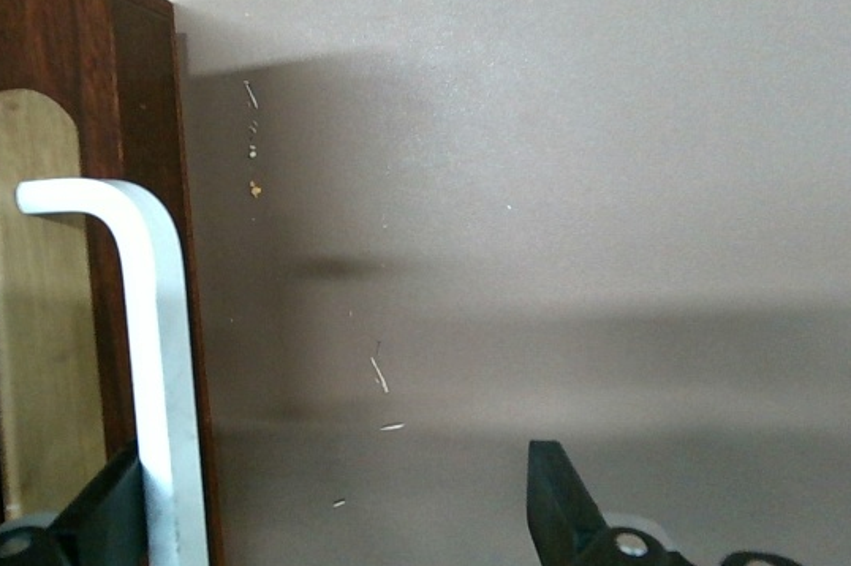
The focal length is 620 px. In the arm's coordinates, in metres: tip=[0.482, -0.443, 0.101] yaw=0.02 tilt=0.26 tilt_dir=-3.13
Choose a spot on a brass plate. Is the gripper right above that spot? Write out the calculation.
Brass plate: at (37, 312)
Spot straight below the gripper: (428, 341)
Offset right in the picture ≈ -0.067 m
Offset up in the picture ≈ 0.043 m
Picture right, in the arm's axes = (cos(yaw), sin(yaw)) = (cos(0.02), sin(0.02)) = (1.000, 0.020)
Picture up, in the arm's axes = (-sin(yaw), cos(yaw)) = (-0.020, 1.000)
Move = offset right × picture right + offset up × picture up = -0.067 × (1.000, 0.020) + 0.043 × (-0.020, 1.000) = (-0.068, 0.042) m
Goal = tip + move = (0.482, -0.443) + (-0.068, 0.042) = (0.414, -0.401) m
Length of the move = √((-0.068)² + 0.042²) = 0.080 m
Lined up (within 0.02 m)? 0.080 ≥ 0.02, so no
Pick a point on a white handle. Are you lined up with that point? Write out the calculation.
White handle: at (170, 391)
Spot straight below the gripper: (428, 341)
Offset right in the picture ≈ -0.027 m
Offset up in the picture ≈ 0.029 m (as if seen from straight overhead; perspective puts the point's pixel below the landing spot)
Picture right, in the arm's axes = (cos(yaw), sin(yaw)) = (cos(0.02), sin(0.02)) = (1.000, 0.020)
Picture up, in the arm's axes = (-sin(yaw), cos(yaw)) = (-0.020, 1.000)
Move = offset right × picture right + offset up × picture up = -0.027 × (1.000, 0.020) + 0.029 × (-0.020, 1.000) = (-0.028, 0.028) m
Goal = tip + move = (0.482, -0.443) + (-0.028, 0.028) = (0.454, -0.415) m
Length of the move = √((-0.028)² + 0.028²) = 0.040 m
Lined up (within 0.02 m)? 0.040 ≥ 0.02, so no
